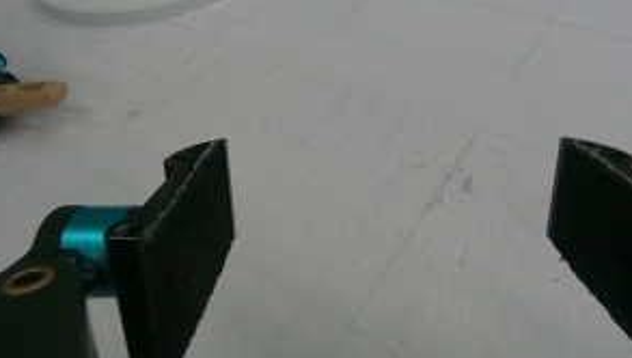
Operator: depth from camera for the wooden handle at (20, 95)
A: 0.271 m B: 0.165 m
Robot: A
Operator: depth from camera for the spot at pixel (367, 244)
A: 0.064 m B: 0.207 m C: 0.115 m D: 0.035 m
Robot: B
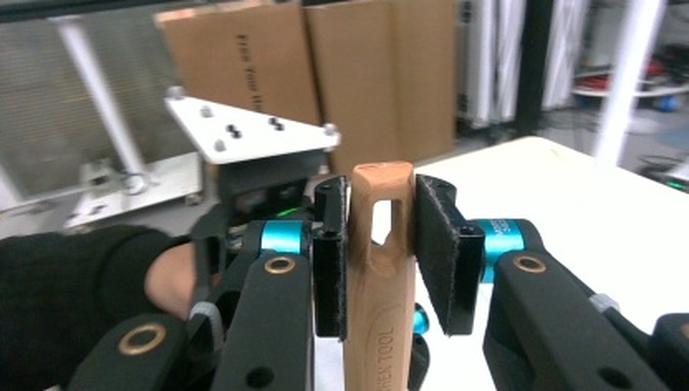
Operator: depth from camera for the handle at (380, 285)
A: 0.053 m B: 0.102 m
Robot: B
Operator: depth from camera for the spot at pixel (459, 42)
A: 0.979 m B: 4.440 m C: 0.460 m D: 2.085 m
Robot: D
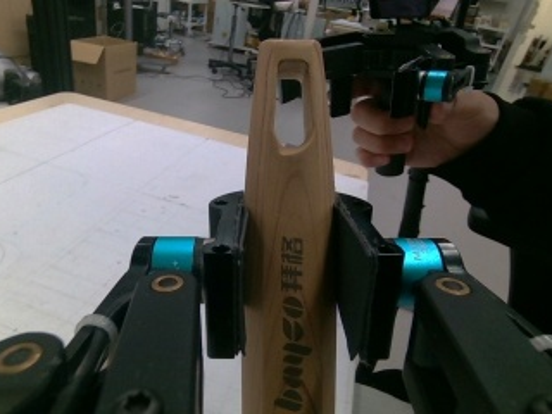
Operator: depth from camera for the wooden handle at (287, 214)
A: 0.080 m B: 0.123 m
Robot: A
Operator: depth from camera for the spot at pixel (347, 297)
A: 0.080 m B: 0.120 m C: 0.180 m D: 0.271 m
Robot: A
